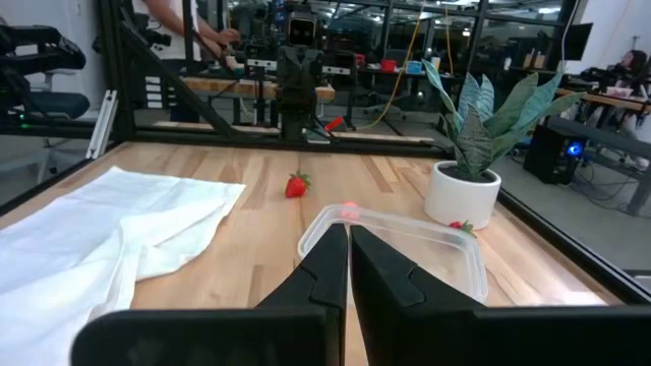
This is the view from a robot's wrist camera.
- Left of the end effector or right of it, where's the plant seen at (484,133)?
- right
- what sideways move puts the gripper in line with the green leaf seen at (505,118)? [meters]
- 0.226 meters right
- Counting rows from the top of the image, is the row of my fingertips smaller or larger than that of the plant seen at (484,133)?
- larger
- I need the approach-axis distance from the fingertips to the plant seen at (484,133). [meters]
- 0.330 meters
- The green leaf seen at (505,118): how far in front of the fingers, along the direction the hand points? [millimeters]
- 338 millimeters
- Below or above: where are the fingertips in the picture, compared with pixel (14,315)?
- above
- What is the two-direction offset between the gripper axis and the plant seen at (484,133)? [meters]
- 0.198 meters right, 0.036 meters down
